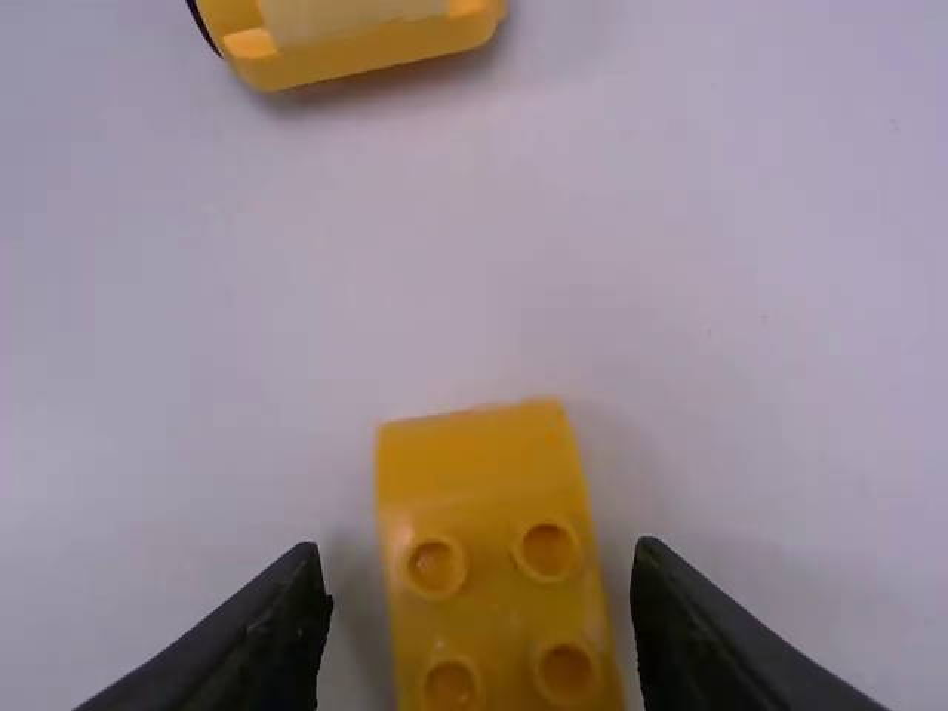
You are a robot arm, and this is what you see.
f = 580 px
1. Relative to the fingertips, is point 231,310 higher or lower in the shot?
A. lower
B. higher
B.
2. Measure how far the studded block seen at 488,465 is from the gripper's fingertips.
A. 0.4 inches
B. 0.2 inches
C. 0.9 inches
C.
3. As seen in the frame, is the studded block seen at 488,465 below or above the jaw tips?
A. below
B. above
B.
